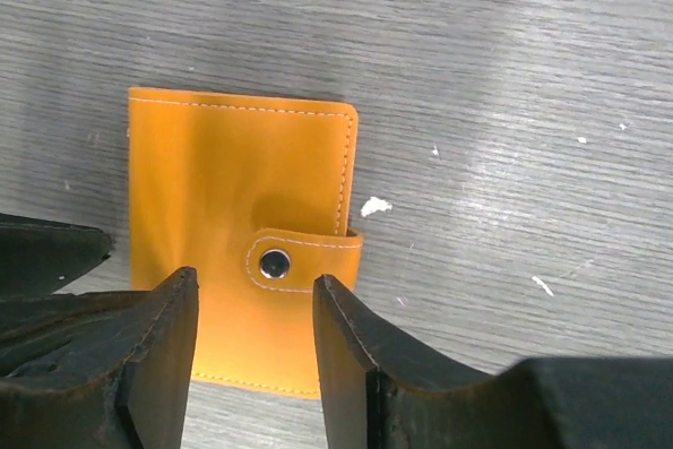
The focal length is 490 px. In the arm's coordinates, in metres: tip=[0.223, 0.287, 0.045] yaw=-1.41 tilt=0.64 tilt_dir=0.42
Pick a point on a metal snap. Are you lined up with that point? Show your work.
Metal snap: at (276, 261)
Where the gripper would land if lowered vertically: (261, 271)
Error right in the image ≈ 0.006 m
Error up in the image ≈ 0.003 m
Image right, in the arm's axes = (cos(yaw), sin(yaw)) = (cos(-1.41), sin(-1.41)) = (0.160, -0.987)
Image up, in the arm's axes = (-sin(yaw), cos(yaw)) = (0.987, 0.160)
Move = error right × image right + error up × image up = 0.006 × (0.160, -0.987) + 0.003 × (0.987, 0.160) = (0.004, -0.005) m
Goal = tip + move = (0.223, 0.287) + (0.004, -0.005) = (0.227, 0.282) m
Distance to move = √(0.004² + (-0.005)²) = 0.006 m
Lined up (within 0.02 m)? 0.006 < 0.02, so yes
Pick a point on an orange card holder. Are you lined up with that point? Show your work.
Orange card holder: at (239, 160)
Where the gripper would land if lowered vertically: (261, 271)
Error right in the image ≈ -0.008 m
Error up in the image ≈ 0.036 m
Image right, in the arm's axes = (cos(yaw), sin(yaw)) = (cos(-1.41), sin(-1.41)) = (0.160, -0.987)
Image up, in the arm's axes = (-sin(yaw), cos(yaw)) = (0.987, 0.160)
Move = error right × image right + error up × image up = -0.008 × (0.160, -0.987) + 0.036 × (0.987, 0.160) = (0.034, 0.014) m
Goal = tip + move = (0.223, 0.287) + (0.034, 0.014) = (0.257, 0.301) m
Distance to move = √(0.034² + 0.014²) = 0.037 m
Lined up (within 0.02 m)? 0.037 ≥ 0.02, so no
